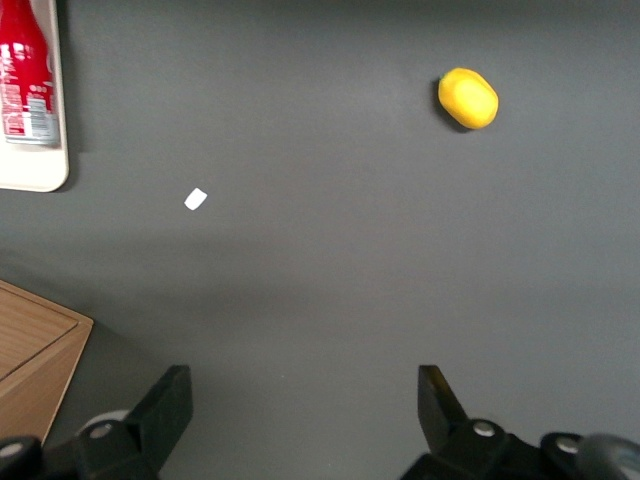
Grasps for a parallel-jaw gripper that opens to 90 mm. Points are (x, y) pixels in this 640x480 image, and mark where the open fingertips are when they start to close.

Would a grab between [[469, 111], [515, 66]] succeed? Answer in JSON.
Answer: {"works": false, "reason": "finger_hits_object"}

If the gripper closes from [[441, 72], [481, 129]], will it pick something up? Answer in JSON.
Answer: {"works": true}

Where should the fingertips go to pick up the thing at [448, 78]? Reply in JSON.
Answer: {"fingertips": [[443, 121], [485, 77]]}

